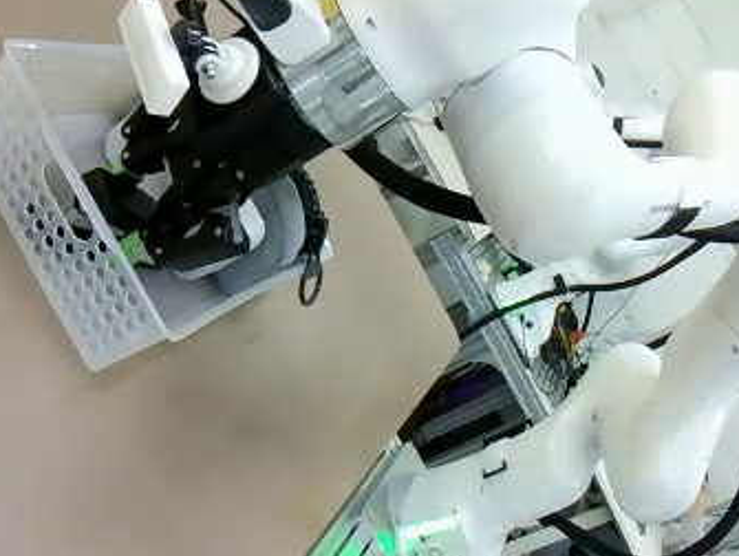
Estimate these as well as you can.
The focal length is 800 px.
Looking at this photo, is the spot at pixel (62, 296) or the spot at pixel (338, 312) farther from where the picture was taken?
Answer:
The spot at pixel (338, 312).
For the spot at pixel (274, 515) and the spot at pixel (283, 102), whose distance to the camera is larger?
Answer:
The spot at pixel (274, 515), it's more distant.
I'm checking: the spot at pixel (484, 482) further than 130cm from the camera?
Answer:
No.
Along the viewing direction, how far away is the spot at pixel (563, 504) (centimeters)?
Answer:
It's about 96.1cm away.
